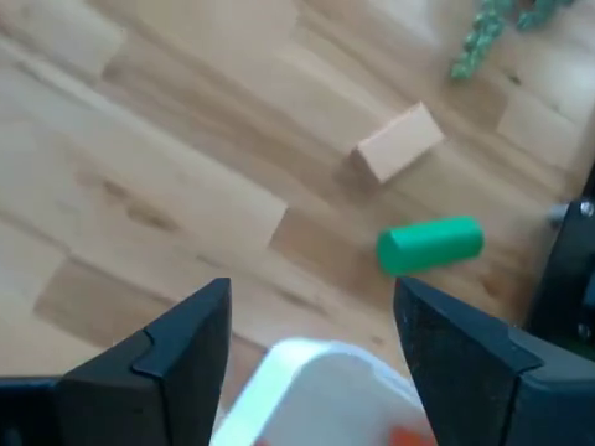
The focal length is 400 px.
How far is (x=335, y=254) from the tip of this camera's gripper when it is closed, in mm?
168

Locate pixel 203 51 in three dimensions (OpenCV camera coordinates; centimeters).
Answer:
(-6.3, -11.6, 26.9)

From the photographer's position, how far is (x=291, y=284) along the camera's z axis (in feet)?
0.873

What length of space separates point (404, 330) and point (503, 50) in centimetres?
31.7

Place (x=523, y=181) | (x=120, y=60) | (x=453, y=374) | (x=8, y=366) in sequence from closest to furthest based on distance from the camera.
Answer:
1. (x=453, y=374)
2. (x=8, y=366)
3. (x=120, y=60)
4. (x=523, y=181)

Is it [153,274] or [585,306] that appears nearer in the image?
[153,274]

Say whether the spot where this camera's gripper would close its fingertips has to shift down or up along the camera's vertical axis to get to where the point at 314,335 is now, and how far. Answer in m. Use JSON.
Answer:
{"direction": "down", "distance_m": 0.055}

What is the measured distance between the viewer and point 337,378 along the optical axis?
26.4 cm

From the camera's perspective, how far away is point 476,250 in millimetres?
277

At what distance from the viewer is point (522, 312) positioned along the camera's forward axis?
0.308m

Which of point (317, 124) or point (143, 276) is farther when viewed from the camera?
point (317, 124)

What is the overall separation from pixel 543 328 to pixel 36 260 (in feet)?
1.074

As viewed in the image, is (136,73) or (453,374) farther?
(136,73)

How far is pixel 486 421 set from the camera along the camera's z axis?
0.069 metres

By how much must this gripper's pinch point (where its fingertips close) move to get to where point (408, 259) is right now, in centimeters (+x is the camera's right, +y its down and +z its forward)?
(6.5, 0.5, 15.4)

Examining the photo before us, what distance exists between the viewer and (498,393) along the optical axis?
0.065 m

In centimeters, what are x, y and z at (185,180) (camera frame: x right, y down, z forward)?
(-7.2, -2.7, 25.6)

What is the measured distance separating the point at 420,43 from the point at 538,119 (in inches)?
4.53

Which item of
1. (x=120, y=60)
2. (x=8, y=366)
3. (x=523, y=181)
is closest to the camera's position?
(x=8, y=366)

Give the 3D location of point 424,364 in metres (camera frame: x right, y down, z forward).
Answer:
(0.028, 0.031, 0.089)

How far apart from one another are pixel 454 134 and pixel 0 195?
308mm

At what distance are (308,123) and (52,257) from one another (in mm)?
183

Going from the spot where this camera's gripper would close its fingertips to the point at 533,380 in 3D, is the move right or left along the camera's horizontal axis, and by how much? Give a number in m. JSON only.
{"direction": "right", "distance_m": 0.028}

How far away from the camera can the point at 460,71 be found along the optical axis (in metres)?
0.314

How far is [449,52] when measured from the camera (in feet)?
1.042

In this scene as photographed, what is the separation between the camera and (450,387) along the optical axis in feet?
0.261

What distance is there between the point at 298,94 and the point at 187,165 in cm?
9.2
